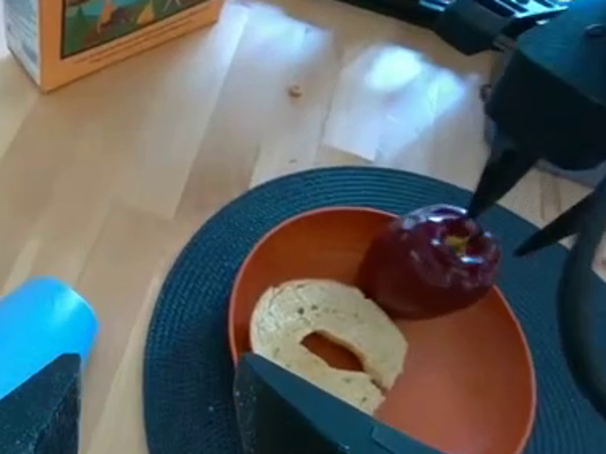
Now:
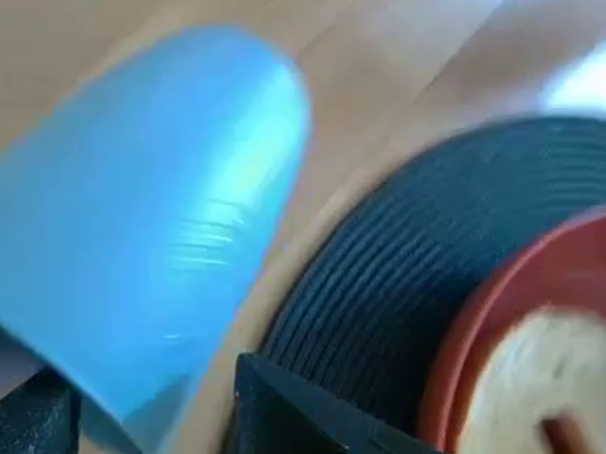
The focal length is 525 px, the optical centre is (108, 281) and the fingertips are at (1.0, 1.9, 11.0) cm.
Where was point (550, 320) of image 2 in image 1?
[279, 288]
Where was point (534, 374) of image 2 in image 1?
[285, 317]
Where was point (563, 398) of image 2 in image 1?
[311, 325]
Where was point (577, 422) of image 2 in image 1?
[324, 334]
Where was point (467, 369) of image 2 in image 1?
[242, 329]
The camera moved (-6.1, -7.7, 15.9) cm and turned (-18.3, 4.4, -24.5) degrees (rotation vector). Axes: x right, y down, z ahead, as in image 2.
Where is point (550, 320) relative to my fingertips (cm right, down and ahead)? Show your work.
Same point in image 1: (279, 288)
Lens distortion: small
Corrected for the turn = (279, 288) rotated by (18.3, -4.4, 24.5) degrees = (257, 186)
Parallax in x = 257 - 550 = -293 px
Pixels from centre = 257 - 108 = 149 px
Depth = (focal length * move right - pixels from centre * move ahead) / parallax = (525 * (-6.1) - 149 * 15.9) / (-293) = (-3202.5 - 2369.1) / (-293) = -5571.6 / (-293) = 19.0 cm
Right of the camera ~ 16.2 cm
Down from the camera ~ 1.4 cm
From the fingertips = (right, down, depth) - fingertips = (16.2, 1.4, 19.0) - (1.0, 1.9, 11.0) = (15.2, -0.5, 8.0) cm
If I closed now, would that point be between the fingertips? no
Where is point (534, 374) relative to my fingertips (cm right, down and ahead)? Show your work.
Same point in image 1: (285, 317)
Lens distortion: small
Corrected for the turn = (285, 317) rotated by (18.3, -4.4, 24.5) degrees = (248, 215)
Parallax in x = 248 - 534 = -286 px
Pixels from centre = 248 - 108 = 140 px
Depth = (focal length * move right - pixels from centre * move ahead) / parallax = (525 * (-6.1) - 140 * 15.9) / (-286) = (-3202.5 - 2226) / (-286) = -5428.5 / (-286) = 19.0 cm
Right of the camera ~ 15.6 cm
Down from the camera ~ 3.4 cm
From the fingertips = (right, down, depth) - fingertips = (15.6, 3.4, 19.0) - (1.0, 1.9, 11.0) = (14.6, 1.5, 8.0) cm
If I closed now, would that point be between the fingertips? no
